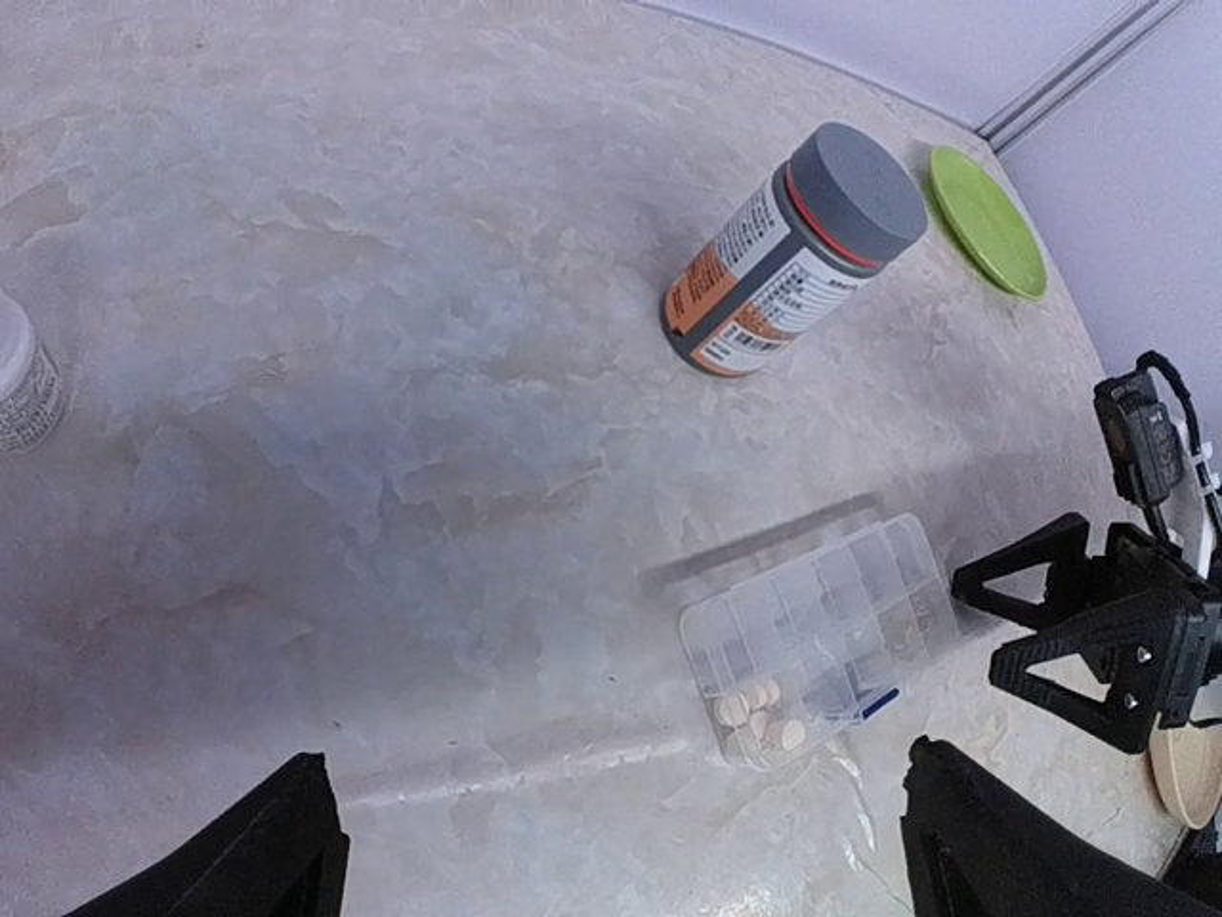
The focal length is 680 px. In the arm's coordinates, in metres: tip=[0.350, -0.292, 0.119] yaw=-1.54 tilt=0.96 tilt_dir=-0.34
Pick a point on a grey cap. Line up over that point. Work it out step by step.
Grey cap: at (850, 186)
Where the gripper would land: (456, 766)
Offset right in the picture ≈ 0.086 m
Offset up in the picture ≈ 0.165 m
Picture right, in the arm's axes = (cos(yaw), sin(yaw)) = (cos(-1.54), sin(-1.54)) = (0.031, -1.000)
Picture up, in the arm's axes = (-sin(yaw), cos(yaw)) = (1.000, 0.031)
Move = offset right × picture right + offset up × picture up = 0.086 × (0.031, -1.000) + 0.165 × (1.000, 0.031) = (0.168, -0.081) m
Target = tip + move = (0.350, -0.292) + (0.168, -0.081) = (0.518, -0.373) m
Distance to move = √(0.168² + (-0.081)²) = 0.187 m
Lined up already (within 0.02 m)? 0.187 ≥ 0.02, so no
